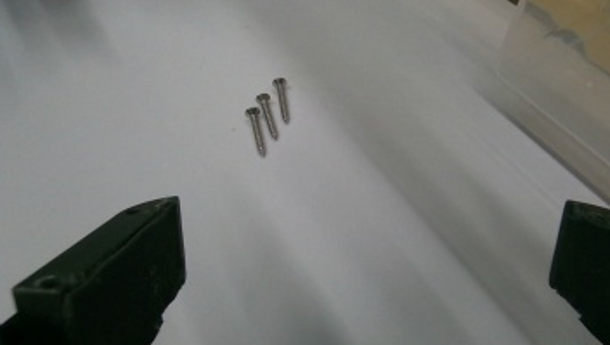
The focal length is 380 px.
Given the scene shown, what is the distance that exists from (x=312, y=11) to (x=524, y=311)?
184 mm

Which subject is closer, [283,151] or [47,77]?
[283,151]

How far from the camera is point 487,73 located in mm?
182

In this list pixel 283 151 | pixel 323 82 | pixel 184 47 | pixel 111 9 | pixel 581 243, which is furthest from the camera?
pixel 111 9

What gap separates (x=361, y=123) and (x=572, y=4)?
0.12m

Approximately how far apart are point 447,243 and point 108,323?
11.4cm

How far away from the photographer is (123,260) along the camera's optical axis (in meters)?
0.07

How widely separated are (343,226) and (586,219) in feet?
0.28

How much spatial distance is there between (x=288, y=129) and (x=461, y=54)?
99 mm

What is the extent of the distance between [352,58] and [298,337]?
0.14 metres

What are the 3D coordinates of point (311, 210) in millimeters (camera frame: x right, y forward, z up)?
(3, 151, -15)

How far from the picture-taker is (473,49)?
0.629ft

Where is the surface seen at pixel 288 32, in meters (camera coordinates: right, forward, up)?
(-0.009, 0.211, 0.078)

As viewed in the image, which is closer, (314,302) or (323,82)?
(314,302)

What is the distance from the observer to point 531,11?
0.20m

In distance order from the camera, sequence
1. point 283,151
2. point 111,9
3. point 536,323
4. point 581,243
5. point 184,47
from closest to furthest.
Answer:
point 581,243 < point 536,323 < point 283,151 < point 184,47 < point 111,9

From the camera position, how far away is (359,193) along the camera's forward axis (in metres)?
0.15

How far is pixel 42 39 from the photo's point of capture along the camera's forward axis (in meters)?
0.23

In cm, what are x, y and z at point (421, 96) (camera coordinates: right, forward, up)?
(5.6, 17.8, 3.6)

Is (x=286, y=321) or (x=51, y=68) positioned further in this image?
(x=51, y=68)

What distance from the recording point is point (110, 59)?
21.1cm

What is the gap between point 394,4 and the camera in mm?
216

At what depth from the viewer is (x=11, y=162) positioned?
0.585 feet
